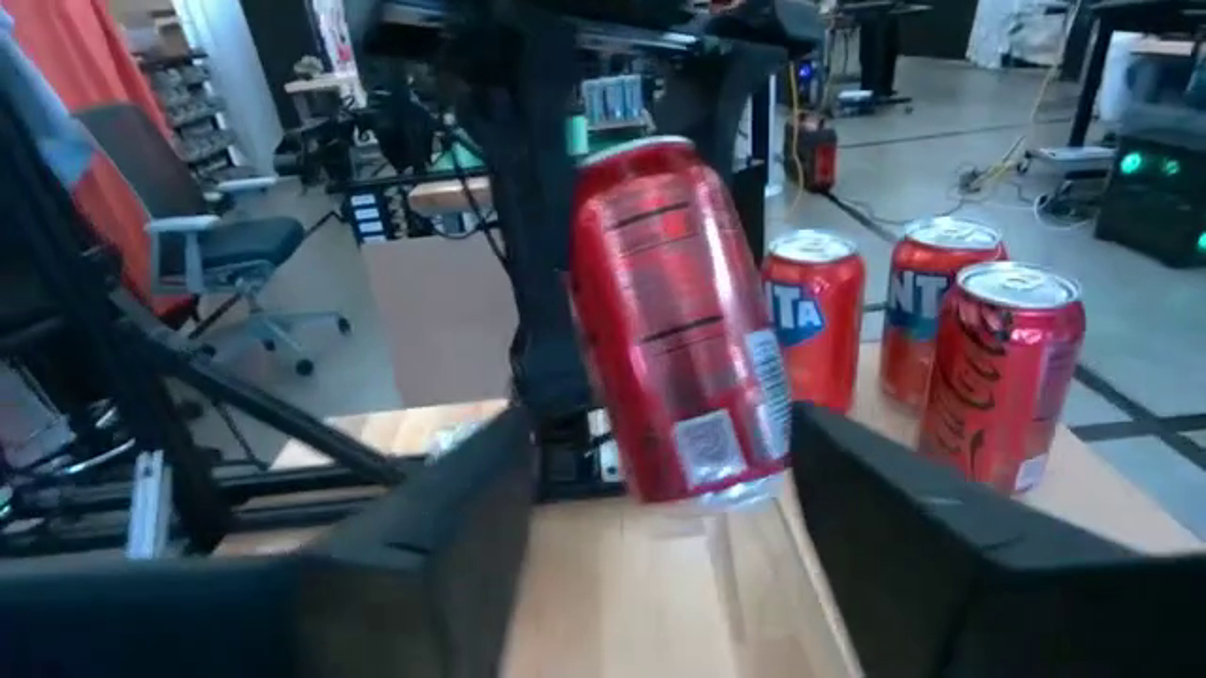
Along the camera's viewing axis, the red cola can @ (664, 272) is 19.8 centimeters out.
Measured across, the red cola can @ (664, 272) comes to 6.1 centimeters.
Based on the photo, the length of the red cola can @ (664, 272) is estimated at 12.1 centimeters.
